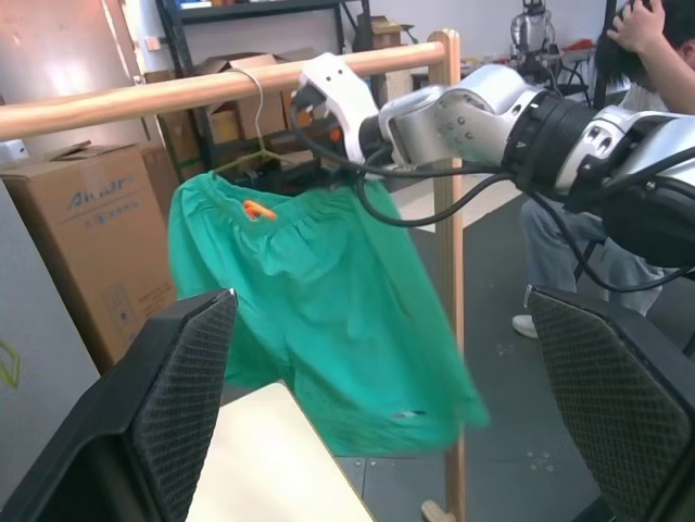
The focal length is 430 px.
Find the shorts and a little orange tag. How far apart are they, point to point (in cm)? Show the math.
Shorts: pixel (327, 315), depth ≈ 48.6 cm
Little orange tag: pixel (256, 208), depth ≈ 47.2 cm
Offset across the image ≈ 14.2 cm
Depth offset = 48.6 - 47.2 = 1.4 cm
Straight-line distance = sqrt(offset across the image^2 + depth offset^2) = sqrt(14.2^2 + 1.4^2) = 14.3 cm
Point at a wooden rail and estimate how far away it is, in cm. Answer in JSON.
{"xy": [163, 97], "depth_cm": 38.8}
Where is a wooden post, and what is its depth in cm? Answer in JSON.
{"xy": [452, 272], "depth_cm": 66.0}
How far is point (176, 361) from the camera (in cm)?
6.9
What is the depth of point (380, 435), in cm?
48.5
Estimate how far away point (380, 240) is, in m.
0.428
